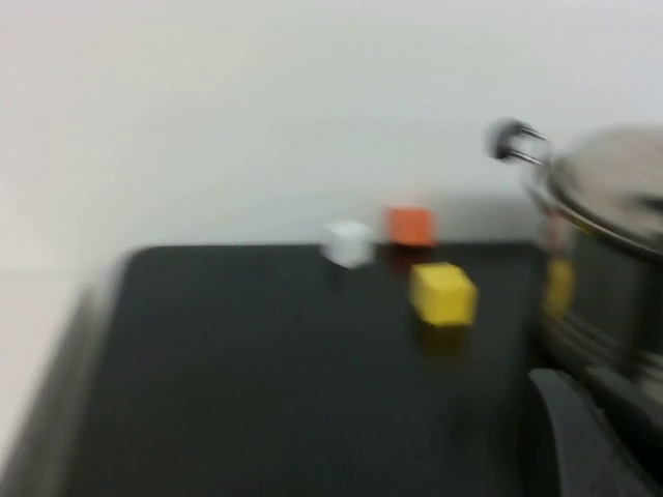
(1) Which one is deeper in the image, the pot @ (597, 192) or the yellow cube @ (442, 294)?
Solution: yellow cube
(2) Do you know how wide the orange cube @ (408, 223) is, in mm? Leave out the unit.
Solution: 48
(3) dist the orange cube @ (408, 223) to the pot @ (597, 192), in mm? Leave out the unit.
Solution: 257
